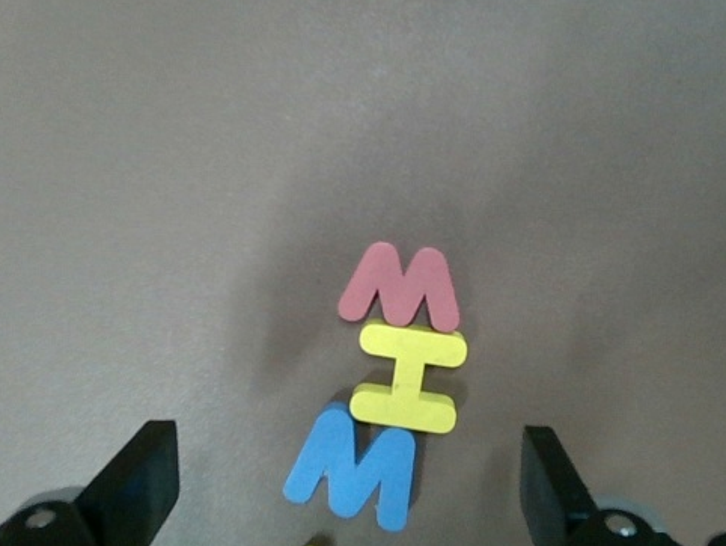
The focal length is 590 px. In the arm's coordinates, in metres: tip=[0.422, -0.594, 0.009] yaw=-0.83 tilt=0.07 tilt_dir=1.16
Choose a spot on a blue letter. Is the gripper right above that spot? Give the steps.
Blue letter: at (327, 454)
Where the gripper would land: (353, 443)
Gap right in the picture ≈ -0.008 m
Gap up in the picture ≈ -0.004 m
Picture right, in the arm's axes = (cos(yaw), sin(yaw)) = (cos(-0.83), sin(-0.83)) = (0.675, -0.738)
Picture up, in the arm's axes = (-sin(yaw), cos(yaw)) = (0.738, 0.675)
Move = gap right × picture right + gap up × picture up = -0.008 × (0.675, -0.738) + (-0.004) × (0.738, 0.675) = (-0.008, 0.003) m
Target = tip + move = (0.422, -0.594) + (-0.008, 0.003) = (0.414, -0.591) m
Distance to move = √((-0.008)² + 0.003²) = 0.009 m
Lined up (within 0.02 m)? 0.009 < 0.02, so yes
